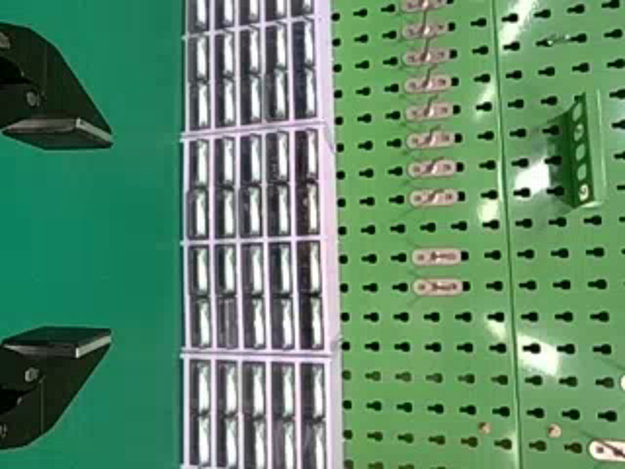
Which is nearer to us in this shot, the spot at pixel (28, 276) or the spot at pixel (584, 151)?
the spot at pixel (28, 276)

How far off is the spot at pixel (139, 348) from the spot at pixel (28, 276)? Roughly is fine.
20cm

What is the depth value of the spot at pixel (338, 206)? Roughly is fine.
75cm

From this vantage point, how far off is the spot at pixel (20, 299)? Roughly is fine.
35cm

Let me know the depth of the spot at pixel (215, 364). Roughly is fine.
60cm

